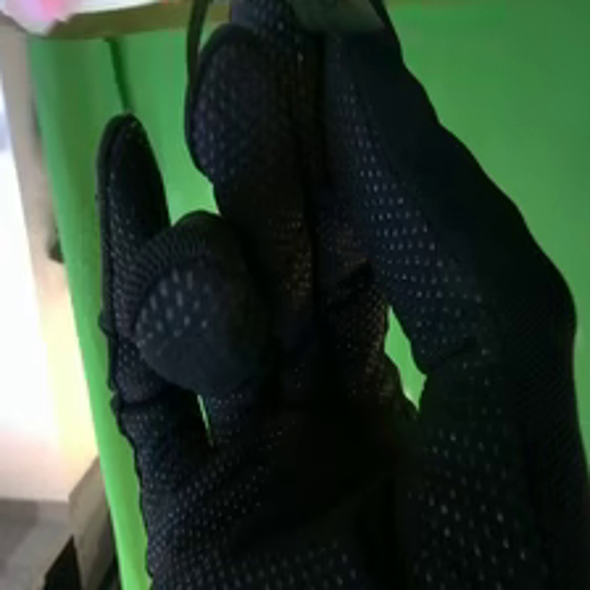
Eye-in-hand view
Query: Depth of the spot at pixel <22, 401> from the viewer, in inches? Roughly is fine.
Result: It's roughly 88 inches from the lens.
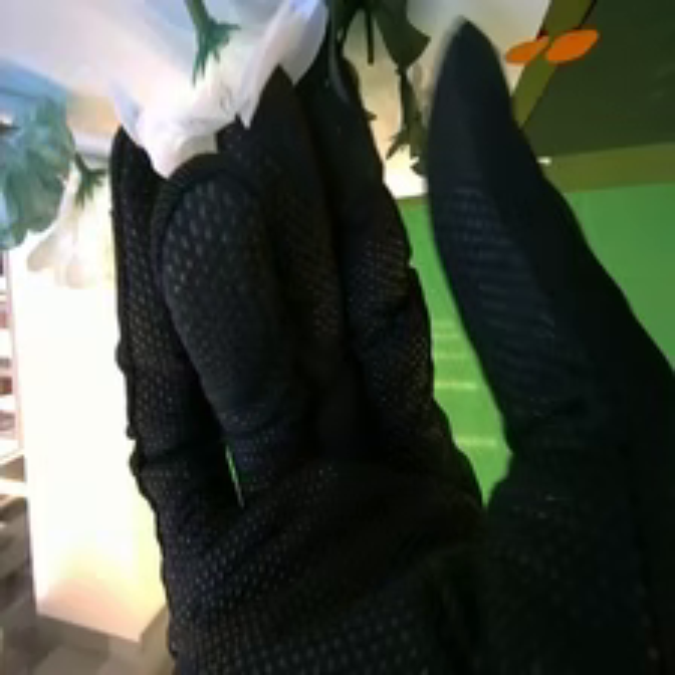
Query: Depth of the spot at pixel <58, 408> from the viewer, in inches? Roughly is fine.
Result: It's roughly 97 inches from the lens.
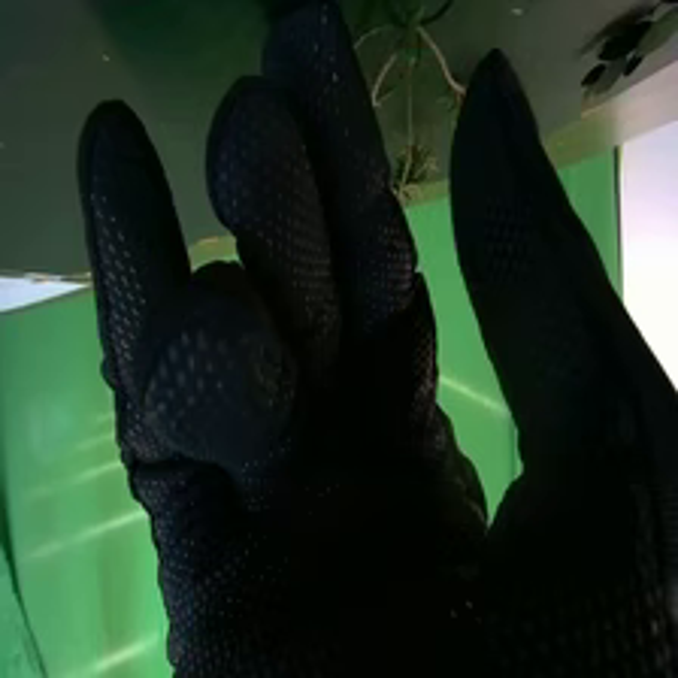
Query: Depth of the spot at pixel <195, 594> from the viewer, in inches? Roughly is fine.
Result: It's roughly 3 inches from the lens.
